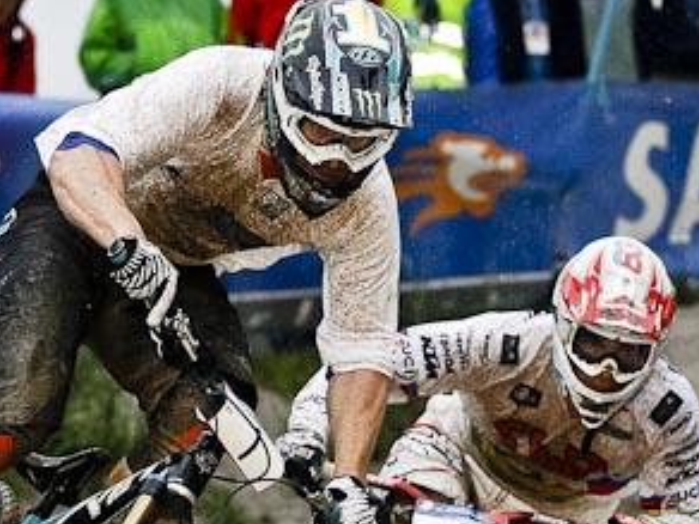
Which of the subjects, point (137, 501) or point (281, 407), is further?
point (281, 407)

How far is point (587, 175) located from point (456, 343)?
608cm

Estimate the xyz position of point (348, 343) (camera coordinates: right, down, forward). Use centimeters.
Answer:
(0, 23, 764)

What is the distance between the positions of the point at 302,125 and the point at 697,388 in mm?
7232

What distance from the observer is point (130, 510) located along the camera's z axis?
7100 millimetres

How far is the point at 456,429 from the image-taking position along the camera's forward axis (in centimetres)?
856

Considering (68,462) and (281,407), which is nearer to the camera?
(68,462)

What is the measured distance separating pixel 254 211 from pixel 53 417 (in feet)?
2.68

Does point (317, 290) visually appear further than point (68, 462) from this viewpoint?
Yes

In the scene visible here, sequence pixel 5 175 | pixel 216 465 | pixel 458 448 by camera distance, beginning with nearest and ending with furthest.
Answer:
pixel 216 465, pixel 458 448, pixel 5 175

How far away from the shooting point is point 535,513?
313 inches

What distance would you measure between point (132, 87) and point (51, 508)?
1.20 meters

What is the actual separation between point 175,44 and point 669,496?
5.51 m

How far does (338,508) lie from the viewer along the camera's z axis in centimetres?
720

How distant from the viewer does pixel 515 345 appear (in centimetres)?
811

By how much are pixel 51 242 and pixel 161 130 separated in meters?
0.43

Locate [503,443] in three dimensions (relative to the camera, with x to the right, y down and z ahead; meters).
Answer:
(0.47, 0.56, 8.36)

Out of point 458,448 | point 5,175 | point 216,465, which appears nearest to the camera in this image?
point 216,465

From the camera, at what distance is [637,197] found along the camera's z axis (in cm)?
1420

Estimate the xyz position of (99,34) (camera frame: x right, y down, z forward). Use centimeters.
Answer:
(-120, -108, 1312)

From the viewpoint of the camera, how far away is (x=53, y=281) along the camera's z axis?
732 centimetres

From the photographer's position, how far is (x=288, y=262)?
13719 mm

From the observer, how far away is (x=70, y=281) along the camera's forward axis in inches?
290
